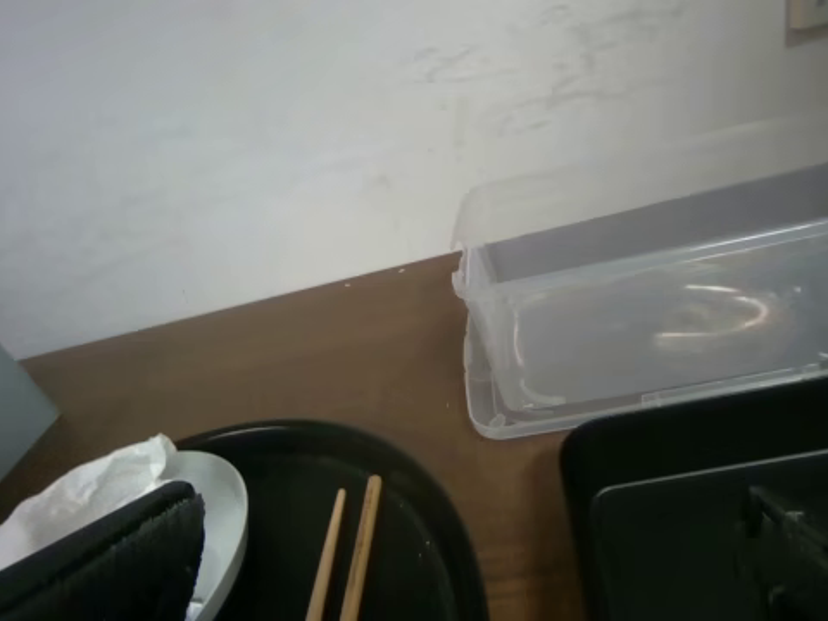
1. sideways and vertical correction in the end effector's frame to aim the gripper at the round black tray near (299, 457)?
It's 11 centimeters left and 18 centimeters down in the gripper's frame.
